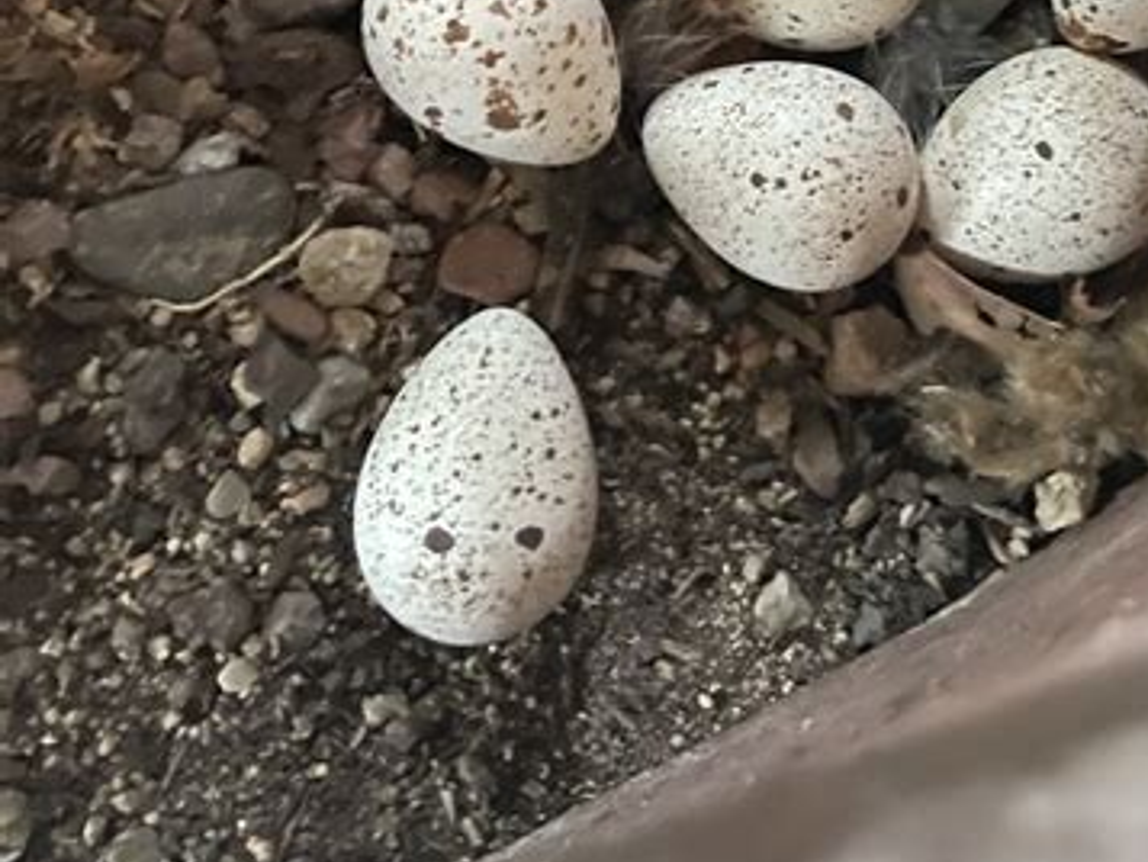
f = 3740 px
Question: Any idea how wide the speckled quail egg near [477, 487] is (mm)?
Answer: Around 21 mm.

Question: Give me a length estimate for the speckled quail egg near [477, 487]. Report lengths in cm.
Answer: Around 3.0 cm.

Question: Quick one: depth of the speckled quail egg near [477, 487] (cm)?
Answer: Around 33.3 cm.

